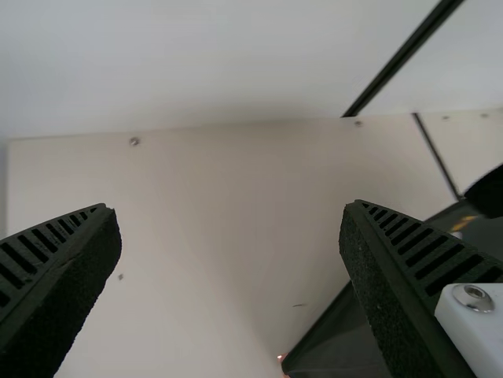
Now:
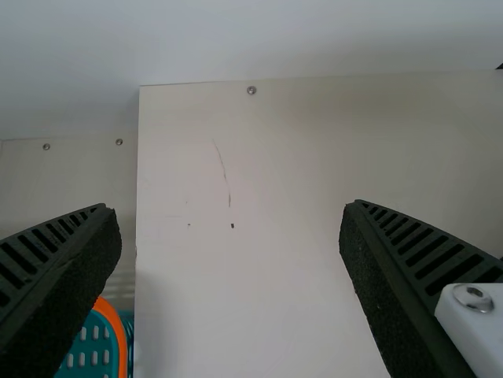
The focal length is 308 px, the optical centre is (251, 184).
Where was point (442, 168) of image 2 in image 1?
[310, 196]
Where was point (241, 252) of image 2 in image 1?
[131, 298]
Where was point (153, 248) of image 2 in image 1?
hidden
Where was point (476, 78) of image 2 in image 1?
[330, 120]
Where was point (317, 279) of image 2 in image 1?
[208, 312]
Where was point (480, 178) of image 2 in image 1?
[339, 202]
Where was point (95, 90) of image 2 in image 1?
out of view
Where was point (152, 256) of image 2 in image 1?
hidden
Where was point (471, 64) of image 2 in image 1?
[323, 109]
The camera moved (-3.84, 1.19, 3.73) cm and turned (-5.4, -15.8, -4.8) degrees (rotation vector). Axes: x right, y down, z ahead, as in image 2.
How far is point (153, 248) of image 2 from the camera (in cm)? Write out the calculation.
Same point in image 1: hidden, so can't triangulate
Depth by eye ≈ 40.2 cm
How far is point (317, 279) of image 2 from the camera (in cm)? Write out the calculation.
Same point in image 1: (208, 312)
Lens distortion: small
With the camera's turn undone = (208, 312) rotated by (5.4, 15.8, 4.8) degrees = (284, 278)
Disparity in x = 284 - 317 = -33 px
Pixels from centre = 284 - 251 = 33 px
Depth = (focal length × move right - pixels from centre × move ahead) / disparity = (308 × (-3.84) - 33 × 3.73) / (-33) = (-1182.72 - 123.09) / (-33) = -1305.81 / (-33) = 39.6 cm
